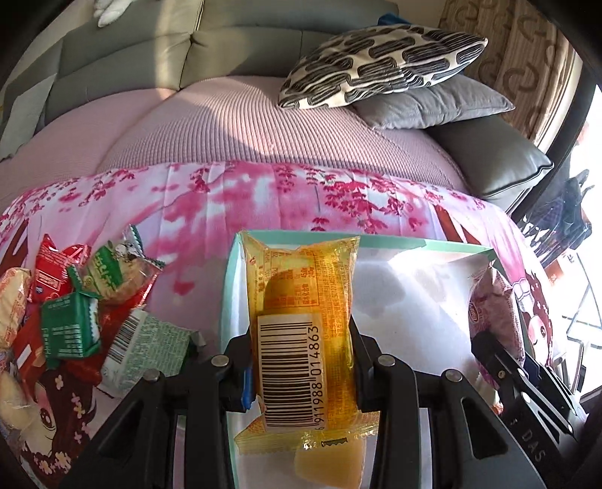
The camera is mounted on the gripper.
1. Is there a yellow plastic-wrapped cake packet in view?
Yes
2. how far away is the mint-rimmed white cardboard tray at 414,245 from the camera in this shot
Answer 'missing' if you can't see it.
About 0.195 metres
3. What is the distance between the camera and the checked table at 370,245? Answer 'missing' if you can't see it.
missing
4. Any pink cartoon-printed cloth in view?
Yes
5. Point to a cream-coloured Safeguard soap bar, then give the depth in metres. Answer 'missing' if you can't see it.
missing
